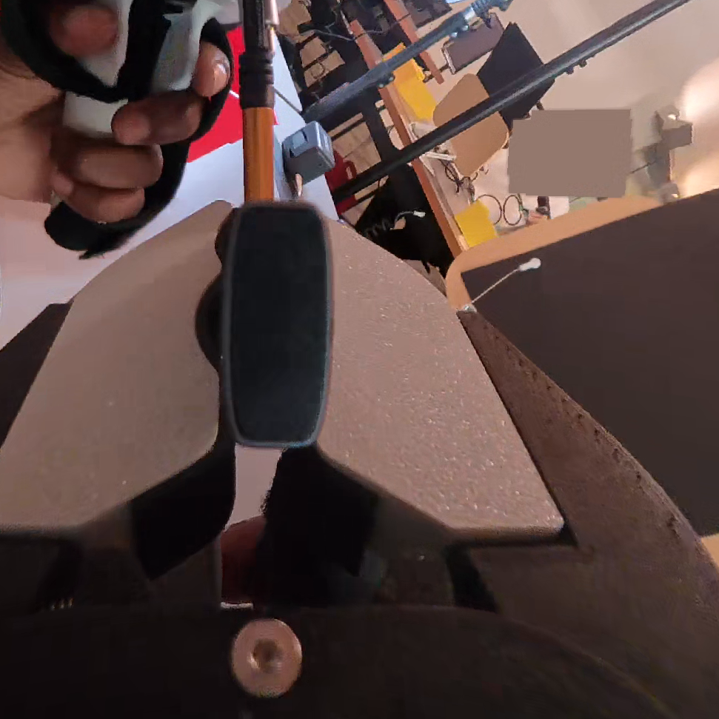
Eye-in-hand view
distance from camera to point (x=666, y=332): 24.3 inches
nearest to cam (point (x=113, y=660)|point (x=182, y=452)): Point (x=113, y=660)
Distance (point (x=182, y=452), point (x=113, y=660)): 1.0 inches
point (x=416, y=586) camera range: 2.6 inches
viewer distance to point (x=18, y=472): 2.7 inches
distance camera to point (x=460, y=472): 3.0 inches
